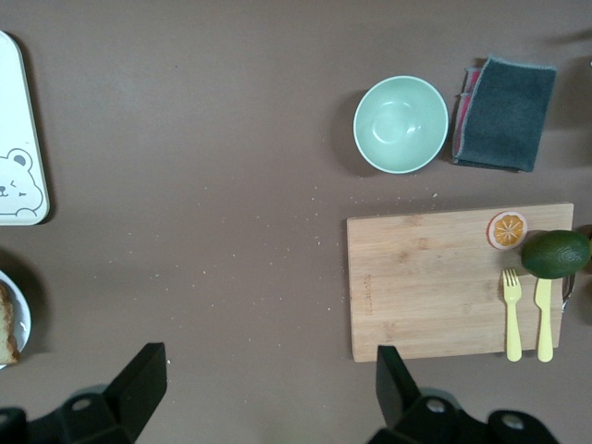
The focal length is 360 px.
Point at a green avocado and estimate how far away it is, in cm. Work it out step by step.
Location: (556, 253)
Edges: (556, 230), (556, 277)
Size in the image = 277 − 230 = 47 px
Actual size ≈ 6.4 cm
Distance from the camera = focal length × actual size ÷ size in the image = 360 × 6.4 ÷ 47 = 49.0 cm
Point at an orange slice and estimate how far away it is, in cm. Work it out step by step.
Location: (506, 230)
Edges: (487, 230), (526, 230)
Size in the image = 526 − 487 = 39 px
Actual size ≈ 5.7 cm
Distance from the camera = focal length × actual size ÷ size in the image = 360 × 5.7 ÷ 39 = 52.6 cm
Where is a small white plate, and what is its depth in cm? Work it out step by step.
Location: (21, 330)
Edges: (10, 279), (26, 343)
Size in the image = √((26 − 10)² + (343 − 279)²) = 66 px
Actual size ≈ 10.4 cm
Distance from the camera = focal length × actual size ÷ size in the image = 360 × 10.4 ÷ 66 = 56.7 cm
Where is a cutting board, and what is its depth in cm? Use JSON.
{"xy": [426, 295], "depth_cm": 54.6}
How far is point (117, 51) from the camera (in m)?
0.481
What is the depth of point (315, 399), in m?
0.611
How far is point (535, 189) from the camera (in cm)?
52.1
